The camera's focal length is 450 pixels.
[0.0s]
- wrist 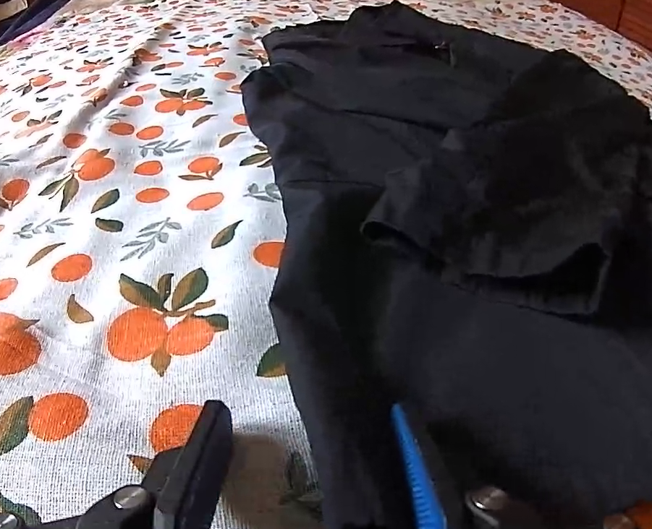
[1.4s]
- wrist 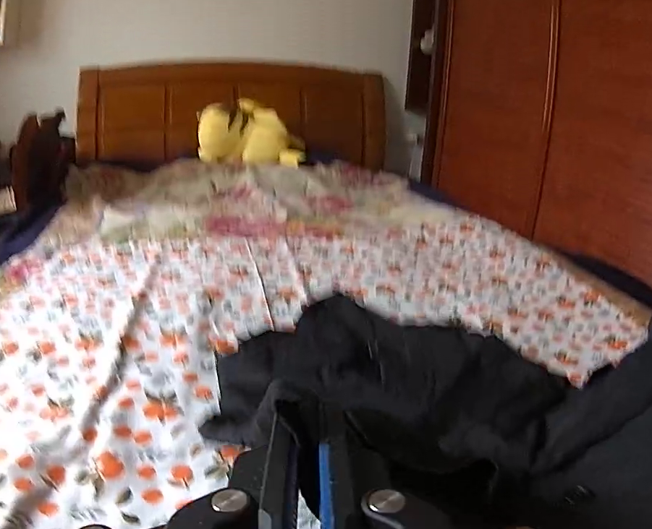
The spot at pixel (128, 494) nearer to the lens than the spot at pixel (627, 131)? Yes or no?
Yes
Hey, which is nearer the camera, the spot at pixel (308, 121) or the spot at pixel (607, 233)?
The spot at pixel (607, 233)
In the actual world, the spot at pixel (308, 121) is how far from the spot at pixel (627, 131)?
Approx. 141.3cm
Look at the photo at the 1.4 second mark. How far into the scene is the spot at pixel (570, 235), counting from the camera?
Approx. 117.1cm
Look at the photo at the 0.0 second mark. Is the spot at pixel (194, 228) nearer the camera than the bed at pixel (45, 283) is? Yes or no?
No
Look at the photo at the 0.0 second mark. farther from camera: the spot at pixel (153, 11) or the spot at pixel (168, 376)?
The spot at pixel (153, 11)
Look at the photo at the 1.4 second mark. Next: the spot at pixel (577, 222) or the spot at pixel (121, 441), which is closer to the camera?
The spot at pixel (121, 441)
